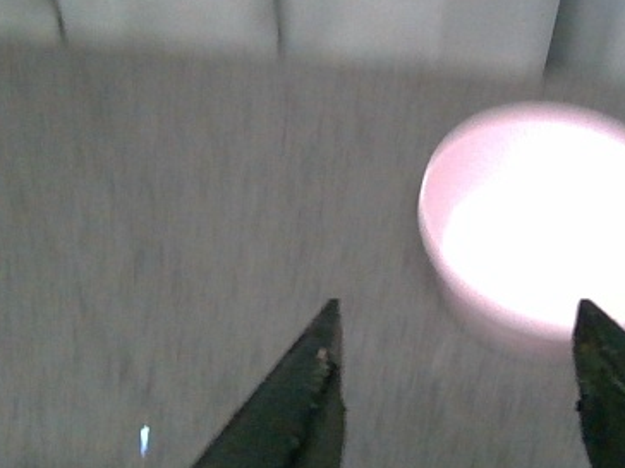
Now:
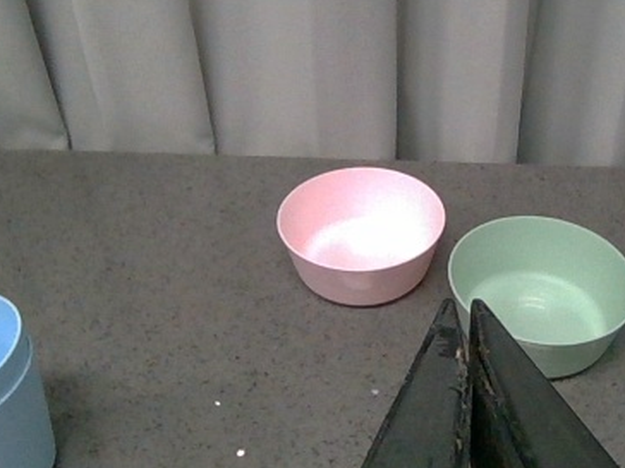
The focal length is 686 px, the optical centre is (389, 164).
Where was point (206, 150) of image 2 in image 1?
[266, 38]
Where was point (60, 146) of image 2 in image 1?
[48, 29]
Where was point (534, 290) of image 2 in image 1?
out of view
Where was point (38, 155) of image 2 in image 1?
[16, 46]
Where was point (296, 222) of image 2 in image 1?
[445, 210]
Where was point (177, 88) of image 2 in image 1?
out of view
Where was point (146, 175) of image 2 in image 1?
[181, 89]
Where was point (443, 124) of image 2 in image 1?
out of view
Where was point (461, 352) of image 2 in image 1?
on the gripper
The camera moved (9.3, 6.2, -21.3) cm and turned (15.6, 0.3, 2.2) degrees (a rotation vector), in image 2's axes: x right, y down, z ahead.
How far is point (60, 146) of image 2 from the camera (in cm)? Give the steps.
Same point in image 1: (48, 29)
Lens distortion: small
Corrected for the turn = (48, 29) rotated by (-15.6, -0.3, -2.2) degrees = (47, 231)
Shift in y = 231 - 146 = 85 px
Pixels from centre = 231 - 164 = 67 px
Depth = (focal length * move down - pixels from centre * move ahead) / shift = (686 * 6.2 - 67 * (-21.3)) / 85 = (4253.2 - (-1427.1)) / 85 = 5680.3 / 85 = 66.8 cm
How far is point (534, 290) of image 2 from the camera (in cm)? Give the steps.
Same point in image 1: out of view, so can't triangulate
Depth by eye ~ 48.6 cm
